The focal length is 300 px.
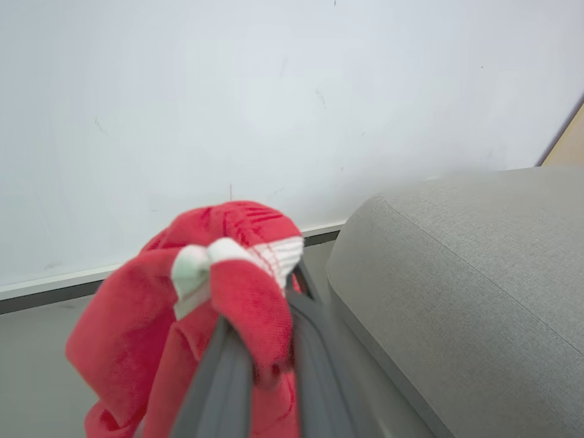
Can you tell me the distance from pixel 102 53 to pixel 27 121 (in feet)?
0.493

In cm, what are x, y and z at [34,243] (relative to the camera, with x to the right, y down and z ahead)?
(-46.8, 4.3, 48.7)

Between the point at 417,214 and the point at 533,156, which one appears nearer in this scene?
the point at 417,214

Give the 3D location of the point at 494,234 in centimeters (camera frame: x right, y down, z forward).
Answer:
(31.1, 2.4, 47.2)

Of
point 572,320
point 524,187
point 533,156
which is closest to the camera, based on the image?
point 572,320

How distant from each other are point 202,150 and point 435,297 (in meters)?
0.479

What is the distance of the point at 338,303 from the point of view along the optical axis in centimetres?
65.1

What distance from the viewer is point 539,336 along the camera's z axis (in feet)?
1.203

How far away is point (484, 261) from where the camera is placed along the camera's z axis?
43.6 cm

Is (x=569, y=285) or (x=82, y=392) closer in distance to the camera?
(x=569, y=285)

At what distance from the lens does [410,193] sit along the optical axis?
561 mm

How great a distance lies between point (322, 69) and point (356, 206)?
1.455 feet

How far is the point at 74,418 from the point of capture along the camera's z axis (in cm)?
42.0

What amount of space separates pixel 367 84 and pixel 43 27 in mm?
605

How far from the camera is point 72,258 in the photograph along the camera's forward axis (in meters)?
0.544

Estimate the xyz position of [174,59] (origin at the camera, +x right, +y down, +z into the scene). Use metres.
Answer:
(-0.185, -0.254, 0.461)

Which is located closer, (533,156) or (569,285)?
(569,285)

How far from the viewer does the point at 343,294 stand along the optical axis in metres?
0.617

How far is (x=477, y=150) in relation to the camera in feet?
3.704

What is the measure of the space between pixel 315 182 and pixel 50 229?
59.3 centimetres

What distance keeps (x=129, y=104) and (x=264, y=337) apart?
0.515 metres

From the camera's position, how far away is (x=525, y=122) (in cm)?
120.3

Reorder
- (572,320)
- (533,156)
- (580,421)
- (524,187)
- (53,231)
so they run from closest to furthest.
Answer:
1. (580,421)
2. (572,320)
3. (53,231)
4. (524,187)
5. (533,156)
